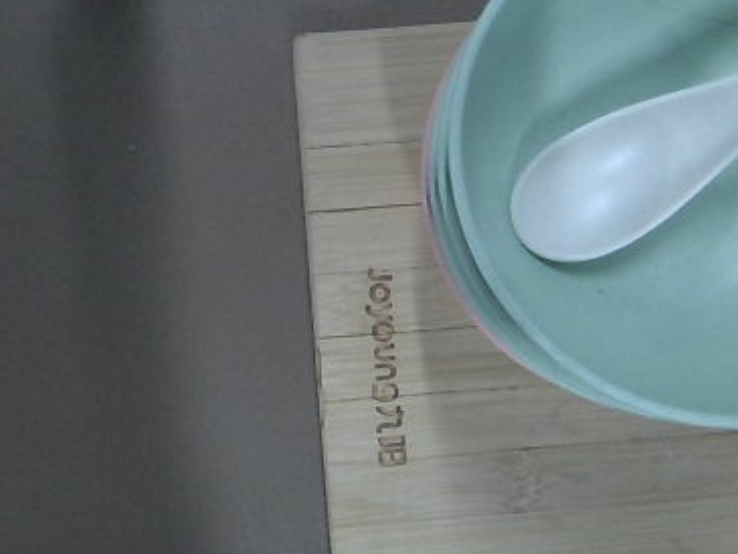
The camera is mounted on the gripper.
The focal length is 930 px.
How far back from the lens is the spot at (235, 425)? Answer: Approx. 13.5 inches
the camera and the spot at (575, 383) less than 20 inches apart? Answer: Yep
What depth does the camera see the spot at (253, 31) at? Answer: Approx. 13.4 inches
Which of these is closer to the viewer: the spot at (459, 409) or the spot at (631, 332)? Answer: The spot at (631, 332)
